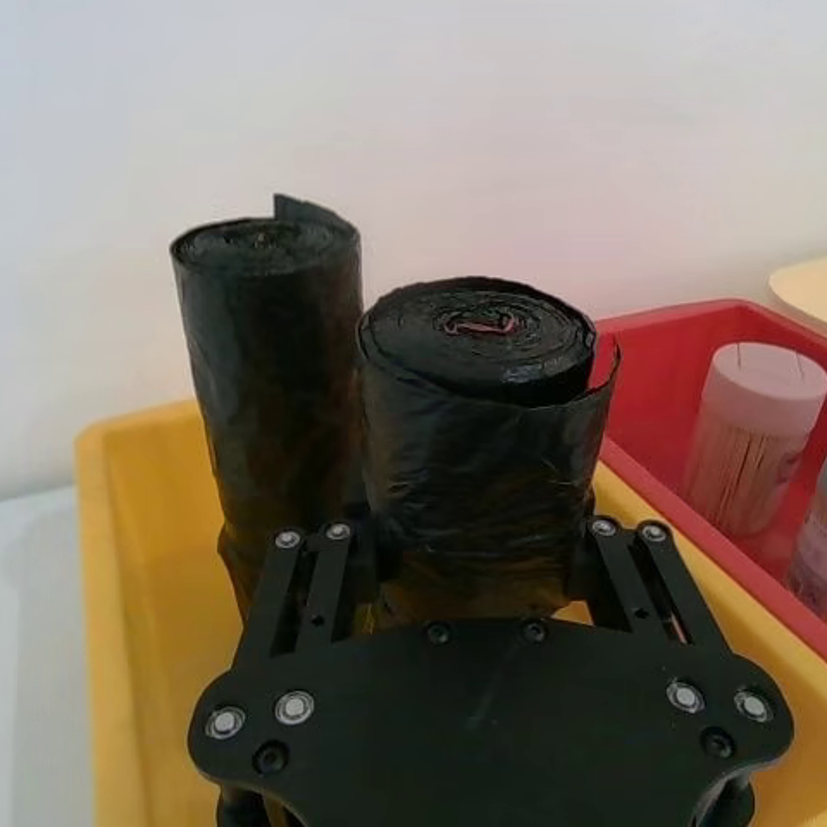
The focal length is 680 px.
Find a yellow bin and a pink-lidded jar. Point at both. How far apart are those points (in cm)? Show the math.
Yellow bin: at (161, 612), depth ~ 27.8 cm
Pink-lidded jar: at (765, 391), depth ~ 30.5 cm
Difference in the image plane ~ 27.7 cm
Depth difference = 30.5 - 27.8 = 2.7 cm
Distance = sqrt(difference in the image plane**2 + depth difference**2) = sqrt(27.7**2 + 2.7**2) = 27.8 cm
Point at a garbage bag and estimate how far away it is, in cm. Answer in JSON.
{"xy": [483, 414], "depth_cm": 12.7}
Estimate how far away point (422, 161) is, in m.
0.347
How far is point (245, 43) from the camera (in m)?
0.290
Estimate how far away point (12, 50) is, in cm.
26.1
